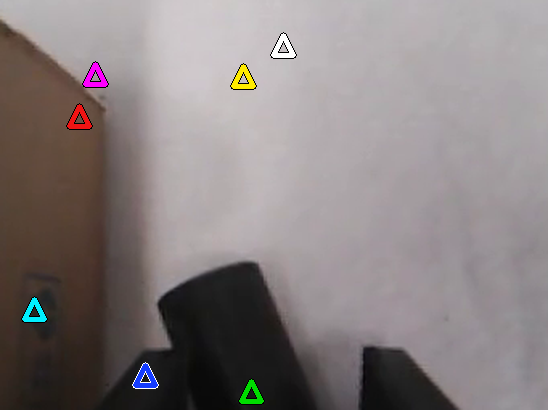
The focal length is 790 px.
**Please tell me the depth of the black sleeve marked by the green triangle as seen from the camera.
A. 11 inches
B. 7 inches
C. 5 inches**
C

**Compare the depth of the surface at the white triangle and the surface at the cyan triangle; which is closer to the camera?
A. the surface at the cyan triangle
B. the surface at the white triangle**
A

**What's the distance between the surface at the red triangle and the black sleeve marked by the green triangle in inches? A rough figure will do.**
2 inches.

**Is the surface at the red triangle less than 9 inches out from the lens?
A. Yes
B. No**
A

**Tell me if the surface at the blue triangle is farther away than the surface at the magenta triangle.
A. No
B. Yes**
A

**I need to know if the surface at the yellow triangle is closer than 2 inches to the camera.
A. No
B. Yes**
A

